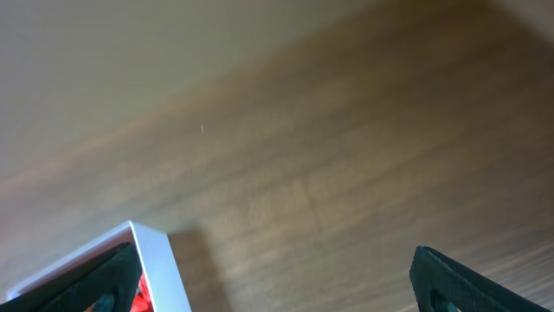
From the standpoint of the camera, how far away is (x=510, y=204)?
379 mm

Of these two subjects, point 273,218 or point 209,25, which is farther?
point 209,25

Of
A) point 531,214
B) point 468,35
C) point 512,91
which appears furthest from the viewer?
point 468,35

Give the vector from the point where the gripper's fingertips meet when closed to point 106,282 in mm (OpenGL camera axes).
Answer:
(-46, -1, 18)

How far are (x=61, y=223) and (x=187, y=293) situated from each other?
0.981 ft

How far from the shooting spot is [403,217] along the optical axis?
1.315ft

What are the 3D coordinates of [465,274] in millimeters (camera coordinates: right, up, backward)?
(49, -31, -72)

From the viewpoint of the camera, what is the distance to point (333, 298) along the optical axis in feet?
1.225

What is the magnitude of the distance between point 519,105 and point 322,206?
35.1 centimetres

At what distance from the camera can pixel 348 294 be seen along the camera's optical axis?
14.64 inches

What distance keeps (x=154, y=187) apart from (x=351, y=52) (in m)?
0.460

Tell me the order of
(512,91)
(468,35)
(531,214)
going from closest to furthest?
(531,214) < (512,91) < (468,35)

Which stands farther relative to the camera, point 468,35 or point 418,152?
point 468,35

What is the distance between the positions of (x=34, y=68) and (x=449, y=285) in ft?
1.985

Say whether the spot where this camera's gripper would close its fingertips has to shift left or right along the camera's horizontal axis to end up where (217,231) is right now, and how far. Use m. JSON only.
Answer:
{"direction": "left", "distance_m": 0.091}

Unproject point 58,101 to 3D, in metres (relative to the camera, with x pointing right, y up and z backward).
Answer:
(-0.397, 0.098, -0.511)

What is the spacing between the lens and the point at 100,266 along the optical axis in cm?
7.5

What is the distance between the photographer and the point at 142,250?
14.12 inches

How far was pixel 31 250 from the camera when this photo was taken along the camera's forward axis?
0.508m

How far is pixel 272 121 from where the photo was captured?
1.717 ft

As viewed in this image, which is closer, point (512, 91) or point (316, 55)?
point (512, 91)

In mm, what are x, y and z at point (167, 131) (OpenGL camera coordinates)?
(-216, 48, -567)

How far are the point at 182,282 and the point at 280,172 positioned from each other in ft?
0.745

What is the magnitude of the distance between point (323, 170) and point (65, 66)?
1.525ft

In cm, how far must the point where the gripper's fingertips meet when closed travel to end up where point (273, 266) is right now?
33.8

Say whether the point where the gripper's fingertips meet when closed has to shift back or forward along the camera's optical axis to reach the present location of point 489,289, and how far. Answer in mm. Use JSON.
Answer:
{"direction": "back", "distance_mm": 30}

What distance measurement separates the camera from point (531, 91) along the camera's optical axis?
445 mm
